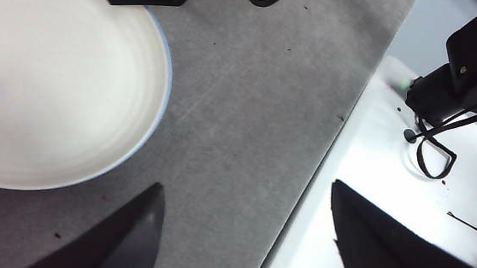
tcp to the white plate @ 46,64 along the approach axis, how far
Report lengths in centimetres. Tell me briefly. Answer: Still 20.5 cm.
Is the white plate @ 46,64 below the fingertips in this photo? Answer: No.
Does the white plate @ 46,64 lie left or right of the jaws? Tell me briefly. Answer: Left, I think.
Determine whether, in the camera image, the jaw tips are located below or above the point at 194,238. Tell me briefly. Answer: In the camera image, the jaw tips are above the point at 194,238.
